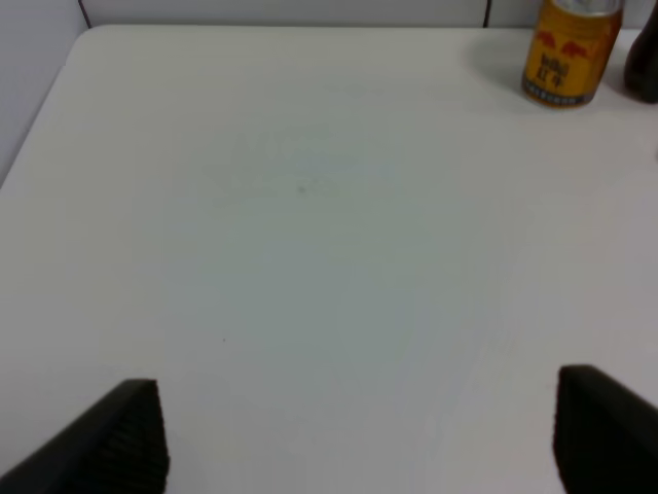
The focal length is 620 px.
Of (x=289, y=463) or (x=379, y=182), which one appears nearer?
(x=289, y=463)

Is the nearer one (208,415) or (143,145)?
(208,415)

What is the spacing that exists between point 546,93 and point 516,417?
0.277 metres

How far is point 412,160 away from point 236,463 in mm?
255

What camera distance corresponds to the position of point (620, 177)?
0.459 metres

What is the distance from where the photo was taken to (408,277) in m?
0.402

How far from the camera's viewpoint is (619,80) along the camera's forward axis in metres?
0.532

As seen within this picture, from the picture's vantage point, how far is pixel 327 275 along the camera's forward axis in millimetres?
405

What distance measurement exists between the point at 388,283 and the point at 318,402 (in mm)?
93

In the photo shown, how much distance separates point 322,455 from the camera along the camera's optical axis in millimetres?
330

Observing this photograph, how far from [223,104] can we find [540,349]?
316 mm

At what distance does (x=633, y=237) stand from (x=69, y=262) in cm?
37.6

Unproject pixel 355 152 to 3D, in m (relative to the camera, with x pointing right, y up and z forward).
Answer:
(0.016, 0.075, 0.479)

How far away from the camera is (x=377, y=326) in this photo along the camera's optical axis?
37.9 cm

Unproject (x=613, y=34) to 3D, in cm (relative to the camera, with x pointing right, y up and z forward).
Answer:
(20.1, 15.6, 45.5)

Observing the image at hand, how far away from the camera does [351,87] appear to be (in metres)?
0.530

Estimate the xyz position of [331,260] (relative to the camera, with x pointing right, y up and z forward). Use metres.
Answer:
(-0.002, -0.007, 0.412)

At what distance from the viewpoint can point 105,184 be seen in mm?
459

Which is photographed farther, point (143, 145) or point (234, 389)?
point (143, 145)

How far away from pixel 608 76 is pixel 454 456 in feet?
1.211

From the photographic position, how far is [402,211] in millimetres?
439
